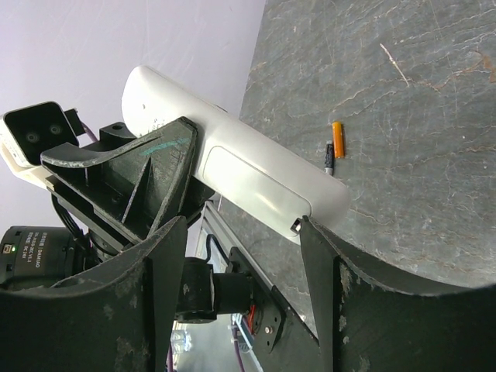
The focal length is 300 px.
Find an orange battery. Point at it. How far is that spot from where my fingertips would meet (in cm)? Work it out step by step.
Where the fingertips would meet: pixel (242, 223), depth ≈ 14.9 cm
Orange battery: pixel (336, 125), depth ≈ 35.5 cm
Ahead = object depth - fingertip depth = 35.5 - 14.9 = 20.6 cm
Right of the fingertips ≈ 10.8 cm
Down from the fingertips ≈ -8.9 cm
Total distance = √(ahead² + right² + down²) = √(20.6² + 10.8² + (-8.9)²) = 24.9 cm
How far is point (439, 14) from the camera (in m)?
0.262
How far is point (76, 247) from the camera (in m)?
0.253
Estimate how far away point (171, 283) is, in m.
0.116
